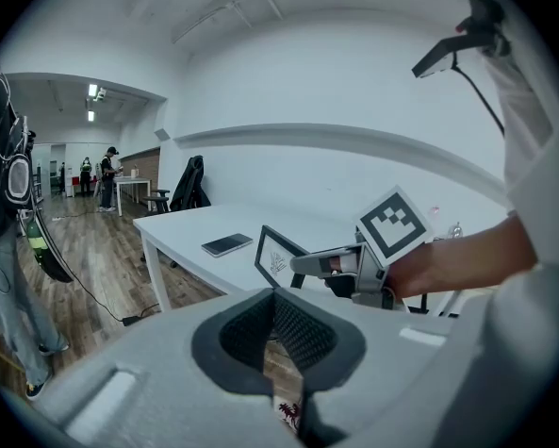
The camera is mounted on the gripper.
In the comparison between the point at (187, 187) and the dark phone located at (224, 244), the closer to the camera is the dark phone located at (224, 244).
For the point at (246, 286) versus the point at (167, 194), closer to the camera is the point at (246, 286).
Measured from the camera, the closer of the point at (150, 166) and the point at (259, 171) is the point at (259, 171).
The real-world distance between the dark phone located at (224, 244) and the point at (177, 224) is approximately 29 centimeters.
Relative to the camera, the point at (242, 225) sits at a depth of 64 centimeters.
